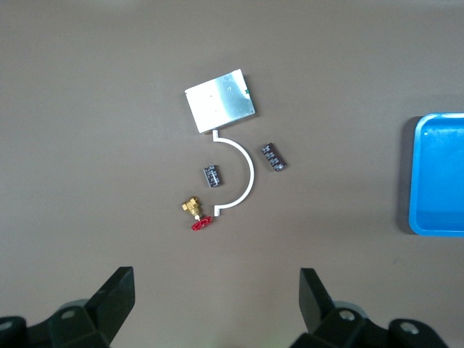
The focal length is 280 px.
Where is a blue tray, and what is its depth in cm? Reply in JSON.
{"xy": [437, 183], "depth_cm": 62.0}
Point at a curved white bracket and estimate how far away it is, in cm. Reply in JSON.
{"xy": [216, 139], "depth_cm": 63.1}
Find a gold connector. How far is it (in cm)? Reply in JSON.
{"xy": [192, 206], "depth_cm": 65.4}
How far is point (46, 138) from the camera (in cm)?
68.9
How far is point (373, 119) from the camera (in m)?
0.619
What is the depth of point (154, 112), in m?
0.659
